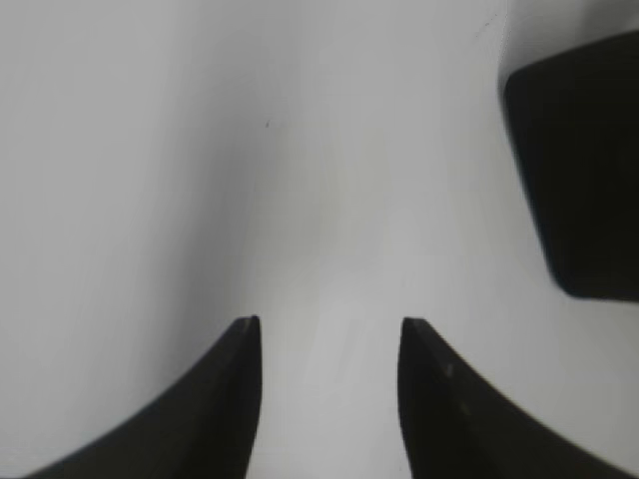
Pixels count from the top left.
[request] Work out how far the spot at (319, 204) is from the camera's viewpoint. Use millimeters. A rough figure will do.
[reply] 288 mm
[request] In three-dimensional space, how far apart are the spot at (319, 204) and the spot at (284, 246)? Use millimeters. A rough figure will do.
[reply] 33 mm
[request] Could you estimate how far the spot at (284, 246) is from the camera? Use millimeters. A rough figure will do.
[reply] 288 mm
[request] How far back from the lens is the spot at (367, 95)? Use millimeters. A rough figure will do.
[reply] 287 mm
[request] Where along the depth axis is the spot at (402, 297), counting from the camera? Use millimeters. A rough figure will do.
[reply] 291 mm
